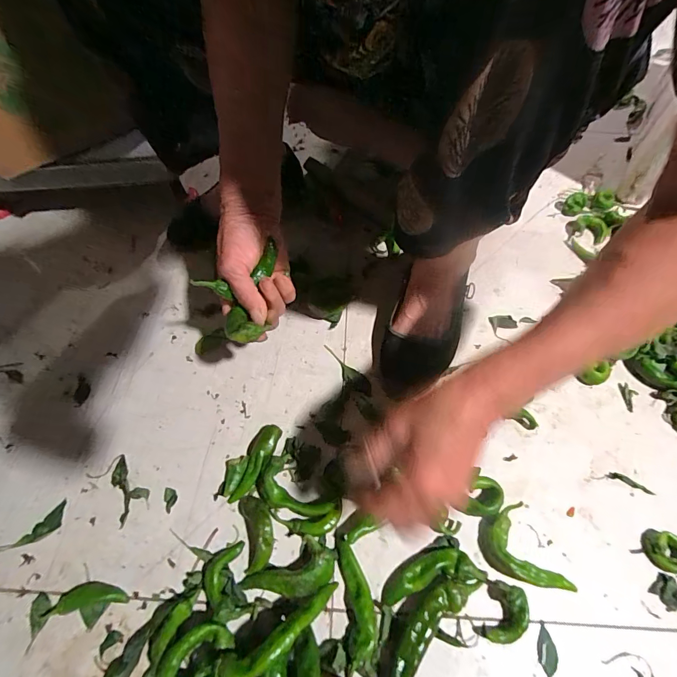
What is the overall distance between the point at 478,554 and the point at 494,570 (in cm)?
1.8

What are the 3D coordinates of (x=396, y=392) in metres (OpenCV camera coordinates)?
(0.070, 0.066, 0.443)

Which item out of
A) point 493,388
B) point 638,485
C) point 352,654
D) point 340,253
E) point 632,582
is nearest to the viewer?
point 493,388

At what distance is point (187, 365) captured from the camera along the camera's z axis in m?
0.470

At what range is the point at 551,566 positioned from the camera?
0.360 metres

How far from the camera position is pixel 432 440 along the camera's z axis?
0.827 feet

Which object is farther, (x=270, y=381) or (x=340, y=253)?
(x=340, y=253)

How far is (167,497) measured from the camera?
391mm

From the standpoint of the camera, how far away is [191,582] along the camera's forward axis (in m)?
0.351

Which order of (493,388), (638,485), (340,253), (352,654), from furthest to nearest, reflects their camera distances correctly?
(340,253) → (638,485) → (352,654) → (493,388)

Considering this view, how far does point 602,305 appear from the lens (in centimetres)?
24.2

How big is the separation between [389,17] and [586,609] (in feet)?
1.774

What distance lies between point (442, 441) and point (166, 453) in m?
0.319

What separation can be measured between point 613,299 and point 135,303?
21.29 inches

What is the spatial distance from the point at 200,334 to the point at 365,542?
1.059 feet

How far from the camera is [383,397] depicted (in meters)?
0.441

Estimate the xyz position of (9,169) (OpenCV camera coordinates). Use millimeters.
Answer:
(-444, -229, 496)

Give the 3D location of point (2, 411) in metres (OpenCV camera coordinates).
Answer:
(-0.393, 0.085, 0.429)

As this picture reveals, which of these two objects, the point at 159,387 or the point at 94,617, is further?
the point at 159,387

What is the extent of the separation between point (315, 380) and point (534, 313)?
320 millimetres

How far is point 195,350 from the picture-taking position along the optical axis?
0.479 meters

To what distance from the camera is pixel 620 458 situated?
417mm

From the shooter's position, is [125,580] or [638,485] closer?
[125,580]
